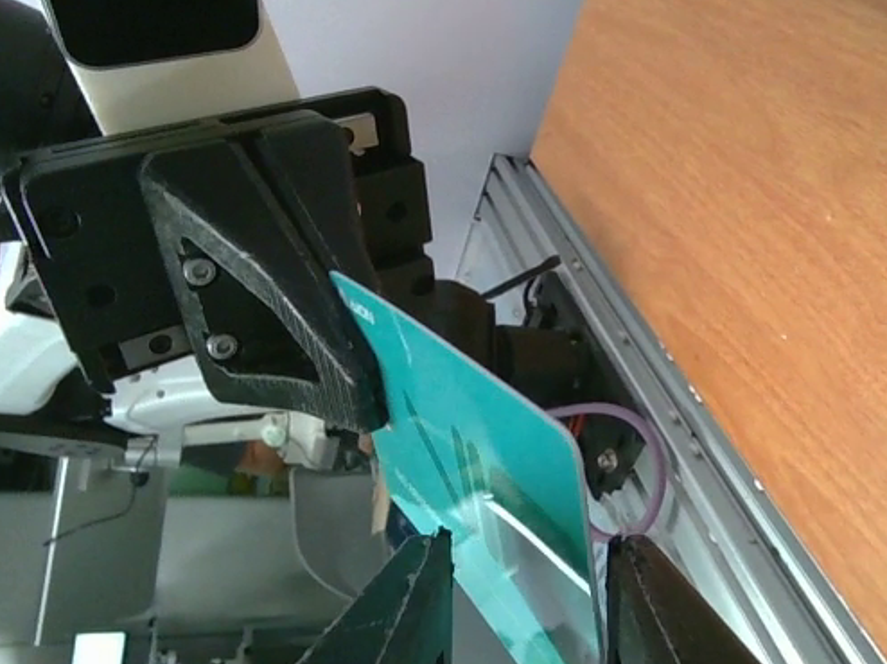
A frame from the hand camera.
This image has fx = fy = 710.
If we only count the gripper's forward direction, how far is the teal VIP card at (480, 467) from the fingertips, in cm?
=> The teal VIP card at (480, 467) is 1.3 cm ahead.
